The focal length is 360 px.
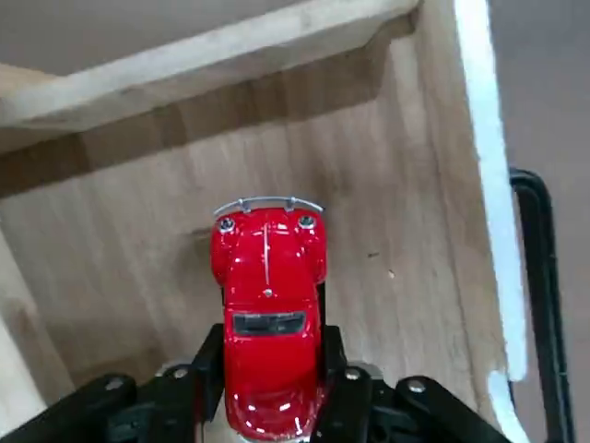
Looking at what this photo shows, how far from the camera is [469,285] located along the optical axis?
0.173 m

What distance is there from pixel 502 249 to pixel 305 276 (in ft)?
0.266

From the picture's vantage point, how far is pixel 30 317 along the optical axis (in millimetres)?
186

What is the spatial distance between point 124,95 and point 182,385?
0.110 m

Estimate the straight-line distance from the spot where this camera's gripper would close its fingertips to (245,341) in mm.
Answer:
38

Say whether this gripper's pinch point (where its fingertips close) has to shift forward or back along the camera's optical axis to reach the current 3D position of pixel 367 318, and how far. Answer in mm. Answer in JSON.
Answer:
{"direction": "forward", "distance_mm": 37}

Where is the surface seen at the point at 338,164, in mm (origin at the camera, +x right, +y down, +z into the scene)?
(20, -30, 173)

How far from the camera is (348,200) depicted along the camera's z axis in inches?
6.99

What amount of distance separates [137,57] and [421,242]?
150mm

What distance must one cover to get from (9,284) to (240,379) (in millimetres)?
141

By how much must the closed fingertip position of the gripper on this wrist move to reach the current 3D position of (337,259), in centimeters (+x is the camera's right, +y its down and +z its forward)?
(3.0, -3.4, 2.9)

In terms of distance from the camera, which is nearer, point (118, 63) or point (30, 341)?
point (118, 63)

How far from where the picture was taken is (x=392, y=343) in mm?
196

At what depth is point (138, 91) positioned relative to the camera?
140mm

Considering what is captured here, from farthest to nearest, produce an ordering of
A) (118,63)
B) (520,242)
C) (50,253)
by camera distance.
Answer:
(520,242), (50,253), (118,63)

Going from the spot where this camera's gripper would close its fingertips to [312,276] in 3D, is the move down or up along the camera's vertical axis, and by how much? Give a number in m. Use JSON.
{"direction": "up", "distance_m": 0.031}

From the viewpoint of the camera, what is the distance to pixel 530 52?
0.258 metres

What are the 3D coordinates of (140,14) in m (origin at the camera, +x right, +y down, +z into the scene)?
(-0.115, -0.157, 0.262)

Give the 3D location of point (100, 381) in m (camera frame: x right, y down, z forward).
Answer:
(-0.056, 0.044, 0.102)

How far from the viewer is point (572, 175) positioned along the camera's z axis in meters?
0.277

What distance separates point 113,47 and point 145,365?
0.230 m

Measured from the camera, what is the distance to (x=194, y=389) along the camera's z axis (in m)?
0.102

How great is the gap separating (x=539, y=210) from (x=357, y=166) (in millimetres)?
191

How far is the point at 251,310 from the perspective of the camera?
12.5 cm

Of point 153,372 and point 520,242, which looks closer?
point 153,372

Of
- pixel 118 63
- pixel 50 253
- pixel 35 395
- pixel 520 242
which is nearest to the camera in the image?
pixel 118 63

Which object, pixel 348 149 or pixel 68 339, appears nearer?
pixel 348 149
